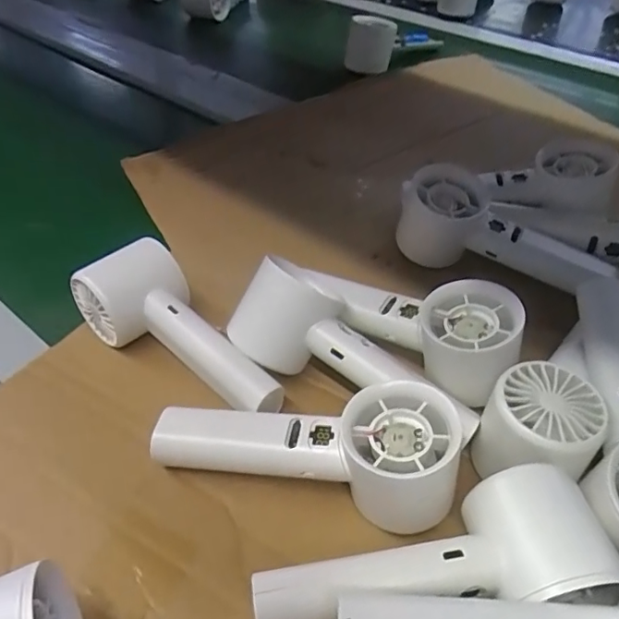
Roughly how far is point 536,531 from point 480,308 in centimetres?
13.3

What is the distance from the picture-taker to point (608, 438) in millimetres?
256

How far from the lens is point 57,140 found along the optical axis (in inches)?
34.31

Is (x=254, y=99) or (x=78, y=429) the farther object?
(x=254, y=99)

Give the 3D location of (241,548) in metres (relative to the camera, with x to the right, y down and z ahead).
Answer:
(-0.034, 0.119, 0.267)

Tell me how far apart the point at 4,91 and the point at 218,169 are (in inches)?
21.58

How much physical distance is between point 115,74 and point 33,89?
246 mm

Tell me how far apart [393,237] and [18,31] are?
0.759 meters

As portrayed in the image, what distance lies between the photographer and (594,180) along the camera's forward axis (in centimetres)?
39.7

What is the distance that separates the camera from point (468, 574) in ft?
0.735

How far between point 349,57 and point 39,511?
2.030ft

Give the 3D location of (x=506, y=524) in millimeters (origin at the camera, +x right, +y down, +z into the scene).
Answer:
(87, 94, 235)

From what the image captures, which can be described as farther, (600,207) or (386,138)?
(386,138)

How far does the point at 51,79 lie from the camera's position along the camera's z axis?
82.8cm

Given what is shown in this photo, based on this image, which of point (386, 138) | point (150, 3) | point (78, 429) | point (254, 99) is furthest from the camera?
point (150, 3)

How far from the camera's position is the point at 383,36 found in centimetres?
67.3

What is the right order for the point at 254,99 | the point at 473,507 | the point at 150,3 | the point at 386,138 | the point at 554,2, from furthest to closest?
the point at 150,3
the point at 554,2
the point at 254,99
the point at 386,138
the point at 473,507

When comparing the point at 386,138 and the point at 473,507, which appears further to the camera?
the point at 386,138

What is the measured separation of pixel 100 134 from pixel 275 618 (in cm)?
80.7

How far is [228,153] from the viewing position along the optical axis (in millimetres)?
534

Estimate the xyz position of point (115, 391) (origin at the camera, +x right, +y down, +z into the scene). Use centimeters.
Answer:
(-12.2, 5.2, 33.7)

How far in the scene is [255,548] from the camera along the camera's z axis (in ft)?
0.879

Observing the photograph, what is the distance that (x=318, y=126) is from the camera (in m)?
0.555
